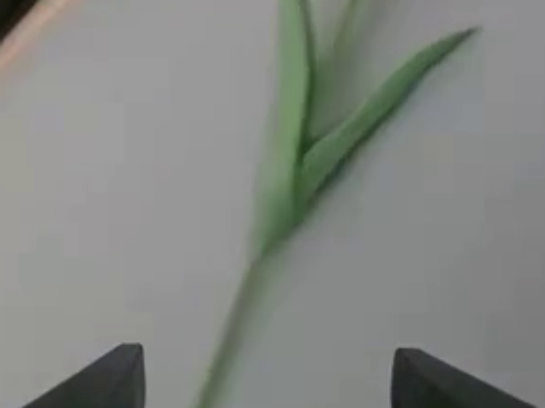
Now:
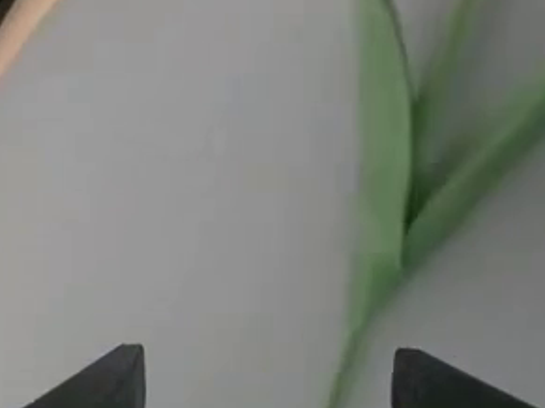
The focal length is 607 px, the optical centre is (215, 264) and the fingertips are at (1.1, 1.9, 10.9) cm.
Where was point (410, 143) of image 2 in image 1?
[303, 105]
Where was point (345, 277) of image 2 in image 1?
[250, 216]
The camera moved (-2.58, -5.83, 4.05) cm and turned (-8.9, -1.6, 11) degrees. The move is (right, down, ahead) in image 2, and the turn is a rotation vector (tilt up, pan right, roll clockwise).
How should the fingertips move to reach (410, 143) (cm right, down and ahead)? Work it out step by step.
Same point in image 1: (303, 105)
Lens distortion: small
Corrected for the turn = (303, 105) rotated by (8.9, 1.6, -11) degrees = (282, -18)
Shift in y = -18 − 143 = -161 px
Pixels from centre = -18 − 264 = -282 px
Depth = (focal length × move down − pixels from centre × move ahead) ÷ shift = (607 × (-5.83) − (-282) × 4.05) ÷ (-161) = (-3538.81 − (-1142.1)) ÷ (-161) = -2396.71 ÷ (-161) = 14.9 cm
Right of the camera = (x − centre x) × depth ÷ focal length = (410 − 215) × 14.9 ÷ 607 = 4.8 cm
Down from the camera = (y − centre y) × depth ÷ focal length = (143 − 264) × 14.9 ÷ 607 = -3.0 cm
From the fingertips = (right, down, depth) − fingertips = (4.8, -3.0, 14.9) − (1.1, 1.9, 10.9) = (3.7, -4.9, 4.0) cm
Between the fingers? no
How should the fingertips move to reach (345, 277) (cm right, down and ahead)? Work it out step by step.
Same point in image 1: (250, 216)
Lens distortion: small
Corrected for the turn = (250, 216) rotated by (8.9, 1.6, -11) degrees = (249, 112)
Shift in y = 112 − 277 = -165 px
Pixels from centre = 112 − 264 = -152 px
Depth = (focal length × move down − pixels from centre × move ahead) ÷ shift = (607 × (-5.83) − (-152) × 4.05) ÷ (-165) = (-3538.81 − (-615.6)) ÷ (-165) = -2923.21 ÷ (-165) = 17.7 cm
Right of the camera = (x − centre x) × depth ÷ focal length = (345 − 215) × 17.7 ÷ 607 = 3.8 cm
Down from the camera = (y − centre y) × depth ÷ focal length = (277 − 264) × 17.7 ÷ 607 = 0.4 cm
From the fingertips = (right, down, depth) − fingertips = (3.8, 0.4, 17.7) − (1.1, 1.9, 10.9) = (2.7, -1.5, 6.8) cm
Between the fingers? no
